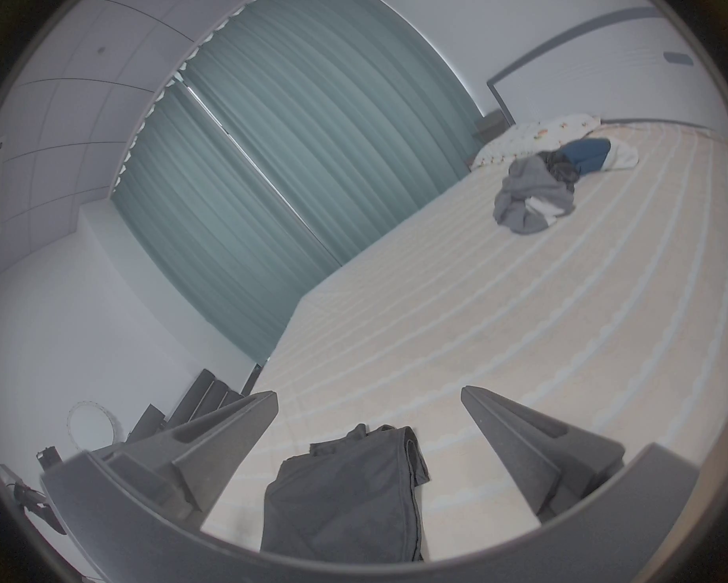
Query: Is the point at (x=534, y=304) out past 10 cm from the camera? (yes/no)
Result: Yes
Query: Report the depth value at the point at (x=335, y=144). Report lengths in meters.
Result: Looks like 1.298 m.
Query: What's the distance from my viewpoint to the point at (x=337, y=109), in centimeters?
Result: Somewhere near 117.6 cm.
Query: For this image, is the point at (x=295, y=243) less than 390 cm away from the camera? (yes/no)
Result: Yes
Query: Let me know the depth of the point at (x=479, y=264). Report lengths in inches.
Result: Maybe 17.5 in.
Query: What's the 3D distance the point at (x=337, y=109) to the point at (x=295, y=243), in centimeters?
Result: Around 109.5 cm, point to point.
